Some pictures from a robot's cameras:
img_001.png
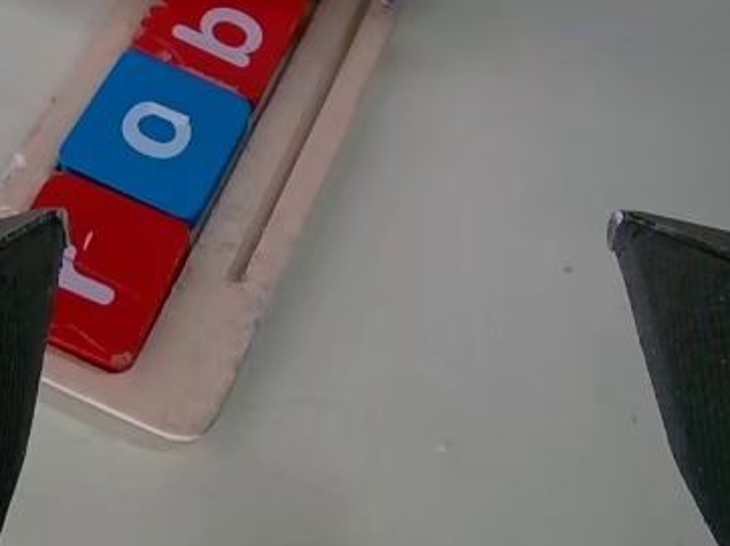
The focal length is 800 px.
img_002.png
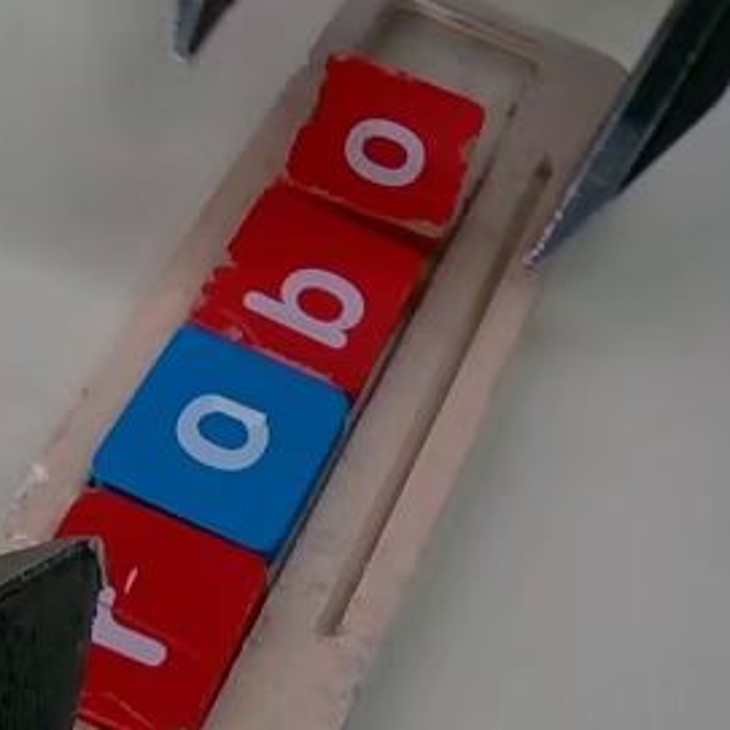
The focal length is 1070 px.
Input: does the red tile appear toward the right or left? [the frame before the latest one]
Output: left
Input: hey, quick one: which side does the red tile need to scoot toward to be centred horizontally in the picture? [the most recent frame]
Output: right
